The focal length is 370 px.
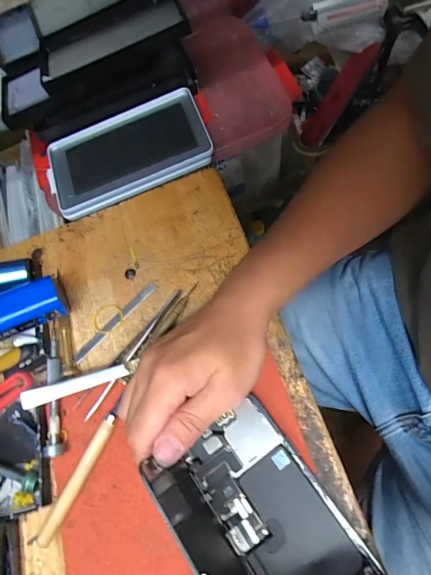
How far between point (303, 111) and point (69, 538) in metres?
0.61

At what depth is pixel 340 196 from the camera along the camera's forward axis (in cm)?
30.4

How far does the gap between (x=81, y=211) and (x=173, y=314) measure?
173 mm

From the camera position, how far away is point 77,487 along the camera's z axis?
0.954 feet

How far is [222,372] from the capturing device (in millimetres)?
246

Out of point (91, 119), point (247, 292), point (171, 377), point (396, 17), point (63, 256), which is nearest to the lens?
point (171, 377)

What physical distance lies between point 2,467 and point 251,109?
437mm

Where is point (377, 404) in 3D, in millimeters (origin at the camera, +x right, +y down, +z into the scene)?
(205, 147, 462)

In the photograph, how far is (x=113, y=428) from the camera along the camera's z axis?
302mm

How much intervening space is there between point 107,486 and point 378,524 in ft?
1.23

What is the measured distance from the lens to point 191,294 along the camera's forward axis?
1.120ft

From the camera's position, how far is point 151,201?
0.38 metres

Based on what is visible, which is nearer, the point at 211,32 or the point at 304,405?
the point at 304,405

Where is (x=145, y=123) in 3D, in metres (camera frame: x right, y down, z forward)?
(-0.083, -0.193, 0.430)

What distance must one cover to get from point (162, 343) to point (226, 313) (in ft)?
0.17

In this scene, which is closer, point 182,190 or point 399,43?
point 182,190

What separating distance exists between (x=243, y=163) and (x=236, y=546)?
0.40 metres

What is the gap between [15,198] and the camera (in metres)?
0.51

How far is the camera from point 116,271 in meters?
0.36

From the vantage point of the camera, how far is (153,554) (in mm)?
272

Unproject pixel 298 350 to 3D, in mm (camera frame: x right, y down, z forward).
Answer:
(119, 91, 526)

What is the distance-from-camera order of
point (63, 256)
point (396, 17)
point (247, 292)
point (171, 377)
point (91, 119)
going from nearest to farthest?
point (171, 377) < point (247, 292) < point (63, 256) < point (91, 119) < point (396, 17)

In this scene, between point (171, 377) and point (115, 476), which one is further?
point (115, 476)
